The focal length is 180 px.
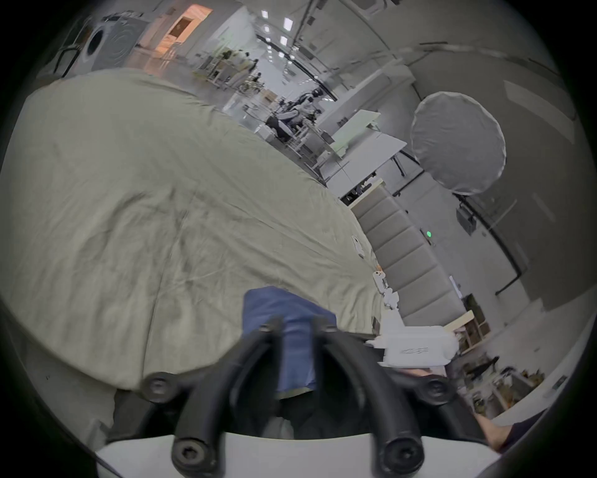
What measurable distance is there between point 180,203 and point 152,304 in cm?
19.0

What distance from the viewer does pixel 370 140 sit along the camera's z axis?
10.609 feet

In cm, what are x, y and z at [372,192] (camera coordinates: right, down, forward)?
(59.5, -38.2, 133.0)

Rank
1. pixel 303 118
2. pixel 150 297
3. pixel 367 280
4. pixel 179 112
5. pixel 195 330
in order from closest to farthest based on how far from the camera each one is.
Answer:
pixel 150 297
pixel 195 330
pixel 179 112
pixel 367 280
pixel 303 118

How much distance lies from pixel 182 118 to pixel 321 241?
0.686m

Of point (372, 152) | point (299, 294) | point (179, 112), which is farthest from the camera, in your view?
point (372, 152)

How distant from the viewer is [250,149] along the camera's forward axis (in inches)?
27.04

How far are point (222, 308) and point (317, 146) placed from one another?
574.7cm

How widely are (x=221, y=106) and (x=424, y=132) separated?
3.326 metres

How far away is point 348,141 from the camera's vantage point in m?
3.541

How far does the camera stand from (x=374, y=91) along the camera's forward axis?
4.268 meters

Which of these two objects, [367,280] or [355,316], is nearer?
[355,316]

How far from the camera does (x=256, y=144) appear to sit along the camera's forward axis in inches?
30.57

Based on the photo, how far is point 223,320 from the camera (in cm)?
21.9

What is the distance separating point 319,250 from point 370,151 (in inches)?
131.86

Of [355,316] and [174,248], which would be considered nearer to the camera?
[174,248]

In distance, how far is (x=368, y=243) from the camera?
1153 mm

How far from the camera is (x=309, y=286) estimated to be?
1.383 feet

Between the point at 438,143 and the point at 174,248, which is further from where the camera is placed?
the point at 438,143

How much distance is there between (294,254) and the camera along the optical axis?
0.457 metres

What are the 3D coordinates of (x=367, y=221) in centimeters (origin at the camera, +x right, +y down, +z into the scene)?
(51.8, -13.8, 126.5)

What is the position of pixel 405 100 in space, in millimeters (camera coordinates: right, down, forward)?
(4242, -5554, 4740)

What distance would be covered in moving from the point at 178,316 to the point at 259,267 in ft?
0.607
